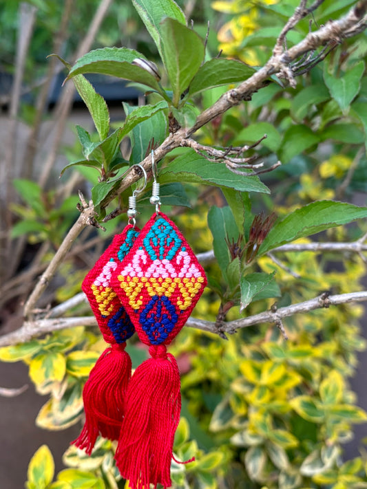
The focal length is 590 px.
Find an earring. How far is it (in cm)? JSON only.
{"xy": [113, 334], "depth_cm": 17.5}
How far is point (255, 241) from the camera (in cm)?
18.2
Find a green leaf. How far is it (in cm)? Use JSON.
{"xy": [208, 174], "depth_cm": 16.0}
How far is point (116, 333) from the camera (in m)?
0.175
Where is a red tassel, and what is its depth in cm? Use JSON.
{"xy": [105, 397], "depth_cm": 17.8}
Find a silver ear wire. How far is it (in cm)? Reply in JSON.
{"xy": [155, 186], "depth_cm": 16.3}
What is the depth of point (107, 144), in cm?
16.2
